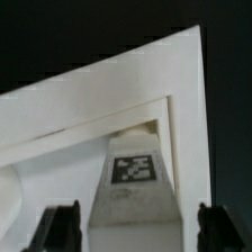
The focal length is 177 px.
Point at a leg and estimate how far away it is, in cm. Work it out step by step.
Location: (138, 175)
Endpoints: (95, 193), (173, 193)
Apparent span = 173 − 95 = 78 px
True span ≈ 3.0 cm
Distance = focal length × true span ÷ apparent span = 177 × 3.0 ÷ 78 = 6.8 cm
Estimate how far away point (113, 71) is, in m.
0.112
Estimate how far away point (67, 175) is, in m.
0.149
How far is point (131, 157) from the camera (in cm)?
9.1
